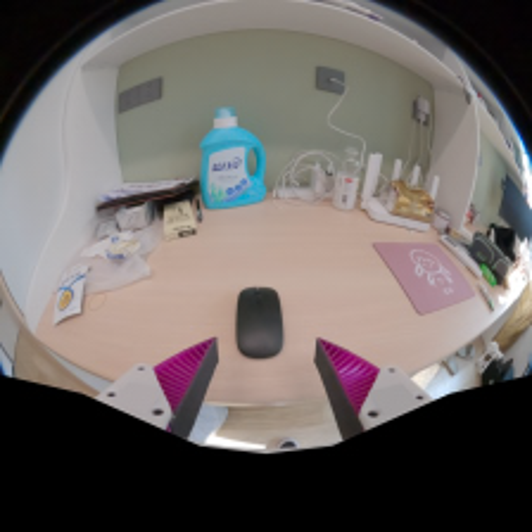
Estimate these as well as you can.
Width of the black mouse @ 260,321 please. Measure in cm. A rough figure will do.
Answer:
about 5 centimeters
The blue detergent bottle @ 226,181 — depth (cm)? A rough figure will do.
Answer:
about 49 centimeters
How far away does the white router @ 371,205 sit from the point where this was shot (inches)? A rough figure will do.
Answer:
about 21 inches
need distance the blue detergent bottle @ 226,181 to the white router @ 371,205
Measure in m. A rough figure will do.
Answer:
about 0.40 meters
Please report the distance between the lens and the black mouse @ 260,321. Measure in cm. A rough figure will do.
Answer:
about 24 centimeters
